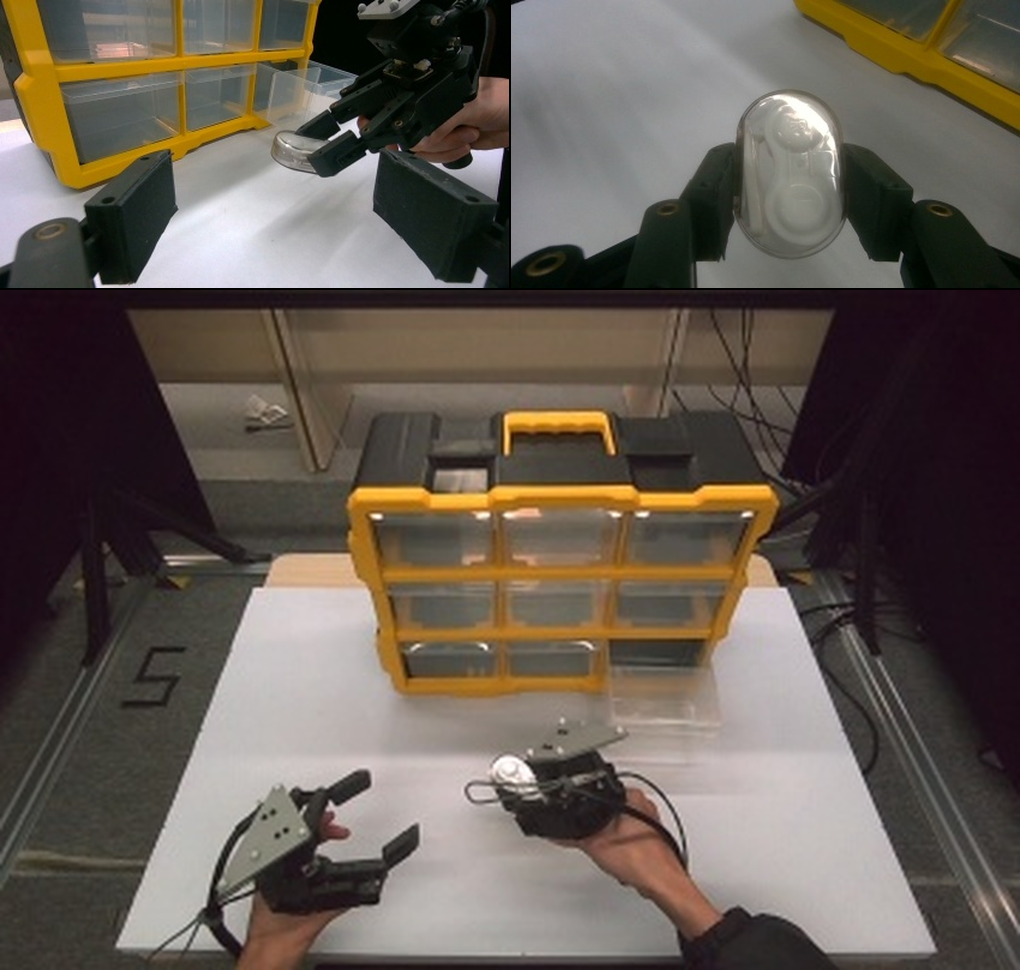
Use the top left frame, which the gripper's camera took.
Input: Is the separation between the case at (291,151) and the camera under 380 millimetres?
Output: Yes.
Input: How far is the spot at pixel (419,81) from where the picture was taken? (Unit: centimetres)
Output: I'd estimate 18.4 centimetres.
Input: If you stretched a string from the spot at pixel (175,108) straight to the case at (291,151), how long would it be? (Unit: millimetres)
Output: Straight line: 166 millimetres.
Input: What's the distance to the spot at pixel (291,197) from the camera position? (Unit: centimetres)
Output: Estimated at 28.0 centimetres.
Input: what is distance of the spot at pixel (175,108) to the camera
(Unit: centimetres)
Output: Close to 30.7 centimetres.
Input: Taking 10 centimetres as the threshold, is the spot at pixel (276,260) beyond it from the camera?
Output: Yes.
